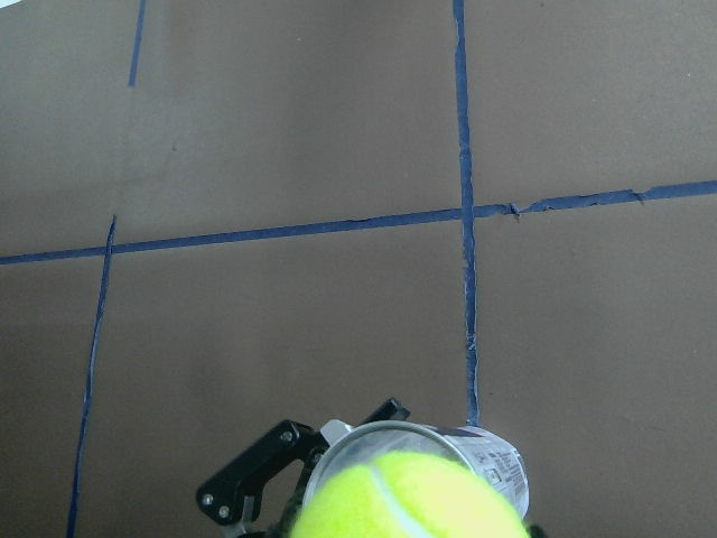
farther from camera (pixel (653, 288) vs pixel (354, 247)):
Pixel (354, 247).
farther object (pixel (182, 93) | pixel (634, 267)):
Pixel (182, 93).
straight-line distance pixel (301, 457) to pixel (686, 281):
30.4 cm.
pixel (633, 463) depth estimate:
35.7 cm.
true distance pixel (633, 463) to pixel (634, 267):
13.9 cm.
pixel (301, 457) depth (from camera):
23.4 cm.
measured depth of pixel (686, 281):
37.1 cm.
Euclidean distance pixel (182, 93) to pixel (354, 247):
29.9 cm.
